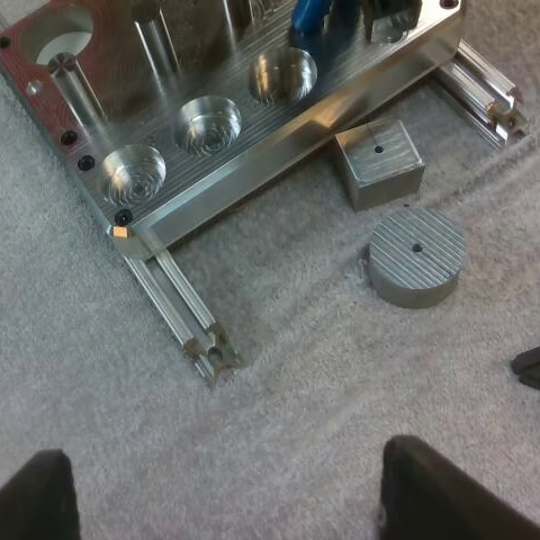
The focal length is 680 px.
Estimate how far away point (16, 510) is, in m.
0.08
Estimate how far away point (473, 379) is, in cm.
36.8
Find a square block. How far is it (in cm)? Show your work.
Position in the image: (378, 156)
Edge pixels: (368, 124), (393, 199)
Apparent size = √((393 − 368)² + (199 − 124)²) = 79 px
Physical size ≈ 4.7 cm
Distance from the camera = focal length × physical size ÷ apparent size = 680 × 4.7 ÷ 79 = 40.5 cm
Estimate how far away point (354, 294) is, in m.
0.40
